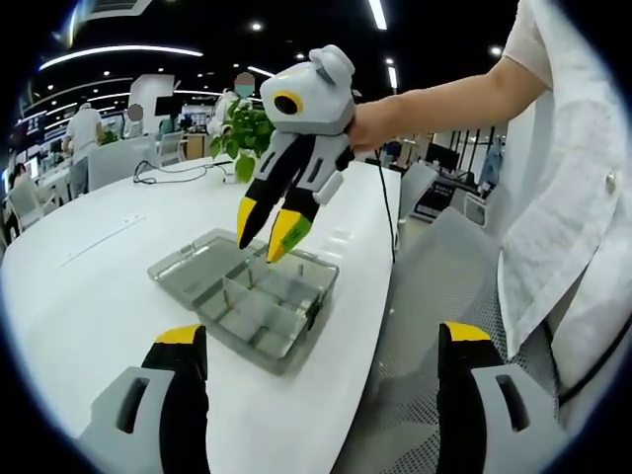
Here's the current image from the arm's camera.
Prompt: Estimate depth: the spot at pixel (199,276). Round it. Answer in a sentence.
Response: That's 25 cm.

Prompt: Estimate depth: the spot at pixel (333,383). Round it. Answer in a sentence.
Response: That's 18 cm.

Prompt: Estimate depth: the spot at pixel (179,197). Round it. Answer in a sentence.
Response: That's 53 cm.

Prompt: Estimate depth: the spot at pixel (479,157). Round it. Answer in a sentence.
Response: That's 347 cm.

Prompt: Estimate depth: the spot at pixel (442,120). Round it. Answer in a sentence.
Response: That's 20 cm.

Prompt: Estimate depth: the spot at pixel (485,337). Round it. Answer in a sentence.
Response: That's 7 cm.

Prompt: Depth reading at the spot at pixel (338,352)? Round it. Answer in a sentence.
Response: I'd estimate 22 cm.

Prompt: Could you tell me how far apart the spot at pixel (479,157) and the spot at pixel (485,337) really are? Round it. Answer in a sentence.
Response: My estimate is 526 cm.

